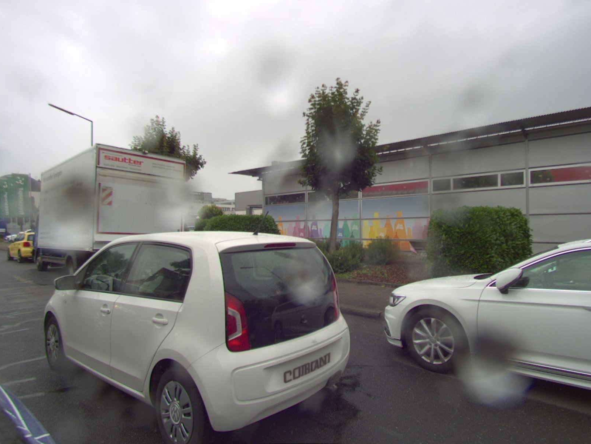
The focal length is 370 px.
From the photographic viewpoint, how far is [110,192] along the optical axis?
391 inches

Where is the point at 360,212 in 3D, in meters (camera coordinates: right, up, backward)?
(3.34, 0.49, -18.72)

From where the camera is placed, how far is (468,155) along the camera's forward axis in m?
15.0

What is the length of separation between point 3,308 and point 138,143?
15.8m

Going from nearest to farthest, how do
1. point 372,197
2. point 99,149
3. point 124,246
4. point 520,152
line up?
point 124,246, point 99,149, point 520,152, point 372,197

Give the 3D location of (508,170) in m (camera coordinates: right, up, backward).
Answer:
(8.20, 1.91, -13.97)

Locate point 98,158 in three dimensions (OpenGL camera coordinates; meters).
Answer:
(-5.16, 1.62, -9.77)

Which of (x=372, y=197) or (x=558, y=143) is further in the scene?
(x=372, y=197)

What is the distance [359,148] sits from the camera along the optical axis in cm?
1363

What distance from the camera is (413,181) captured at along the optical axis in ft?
54.8

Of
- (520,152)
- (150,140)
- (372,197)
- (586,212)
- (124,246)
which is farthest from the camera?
(150,140)

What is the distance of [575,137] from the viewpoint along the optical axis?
1254cm

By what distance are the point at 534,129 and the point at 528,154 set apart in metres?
0.90

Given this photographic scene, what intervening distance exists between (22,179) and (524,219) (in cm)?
4131

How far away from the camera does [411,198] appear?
55.1 ft

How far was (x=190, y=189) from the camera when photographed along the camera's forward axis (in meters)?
11.3

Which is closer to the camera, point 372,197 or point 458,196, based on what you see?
point 458,196

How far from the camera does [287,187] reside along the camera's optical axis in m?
22.5

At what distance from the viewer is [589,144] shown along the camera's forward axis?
40.3 ft

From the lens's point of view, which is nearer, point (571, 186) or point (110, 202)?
point (110, 202)

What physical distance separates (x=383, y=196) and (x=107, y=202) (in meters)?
12.2

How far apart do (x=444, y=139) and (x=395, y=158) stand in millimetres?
2670

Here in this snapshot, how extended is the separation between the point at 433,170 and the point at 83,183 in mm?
13279
